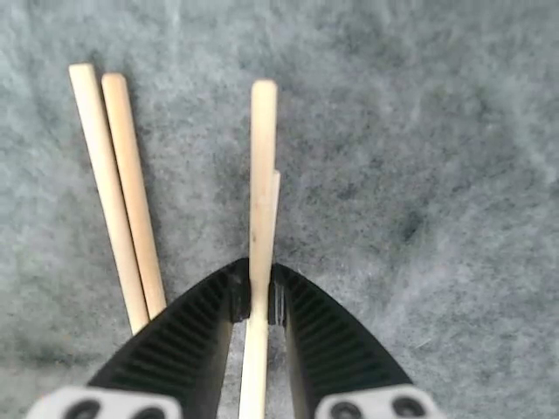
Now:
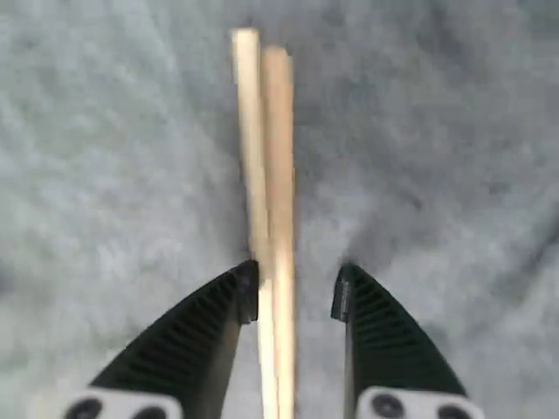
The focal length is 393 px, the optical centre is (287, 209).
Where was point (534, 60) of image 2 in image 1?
[344, 76]
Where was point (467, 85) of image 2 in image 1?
[289, 101]
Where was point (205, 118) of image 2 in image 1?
[62, 135]
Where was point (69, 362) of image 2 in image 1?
out of view
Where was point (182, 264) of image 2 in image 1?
[58, 276]
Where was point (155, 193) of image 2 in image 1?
[25, 206]
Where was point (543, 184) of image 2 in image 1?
[381, 191]
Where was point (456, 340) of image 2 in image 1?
hidden
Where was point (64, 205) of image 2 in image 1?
out of view
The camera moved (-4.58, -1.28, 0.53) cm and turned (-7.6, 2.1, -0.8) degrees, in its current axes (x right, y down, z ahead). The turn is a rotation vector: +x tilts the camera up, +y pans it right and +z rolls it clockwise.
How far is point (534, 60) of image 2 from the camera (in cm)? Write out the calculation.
Match in image 1: (344, 76)
Lens distortion: small
Without the rotation = (344, 76) rotated by (7.6, -2.1, 0.8) degrees = (334, 16)
Disparity in x = 334 - 534 = -200 px
Pixels from centre = 334 - 287 = 47 px
Depth = (focal length × move right - pixels from centre × move ahead) / disparity = (393 × (-4.58) - 47 × 0.53) / (-200) = (-1799.94 - 24.91) / (-200) = -1824.85 / (-200) = 9.1 cm
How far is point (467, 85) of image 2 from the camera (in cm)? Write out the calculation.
Match in image 1: (289, 101)
Lens distortion: small
Without the rotation = (289, 101) rotated by (7.6, -2.1, 0.8) degrees = (276, 42)
Disparity in x = 276 - 467 = -191 px
Pixels from centre = 276 - 287 = -11 px
Depth = (focal length × move right - pixels from centre × move ahead) / disparity = (393 × (-4.58) - (-11) × 0.53) / (-191) = (-1799.94 - (-5.83)) / (-191) = -1794.11 / (-191) = 9.4 cm
